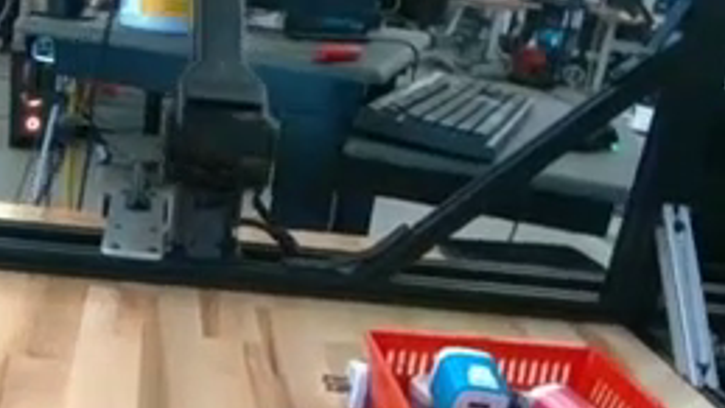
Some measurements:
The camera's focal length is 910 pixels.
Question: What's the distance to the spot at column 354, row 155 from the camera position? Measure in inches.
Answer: 41.4 inches.

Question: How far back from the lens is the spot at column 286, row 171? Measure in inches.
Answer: 42.1 inches.

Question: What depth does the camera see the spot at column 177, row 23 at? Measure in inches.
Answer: 43.4 inches.

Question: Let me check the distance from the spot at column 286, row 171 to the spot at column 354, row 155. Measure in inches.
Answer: 3.2 inches.

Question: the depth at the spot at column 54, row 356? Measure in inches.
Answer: 22.2 inches.

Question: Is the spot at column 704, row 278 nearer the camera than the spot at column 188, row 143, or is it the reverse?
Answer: The spot at column 188, row 143.

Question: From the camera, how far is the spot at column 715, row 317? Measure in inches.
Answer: 32.3 inches.

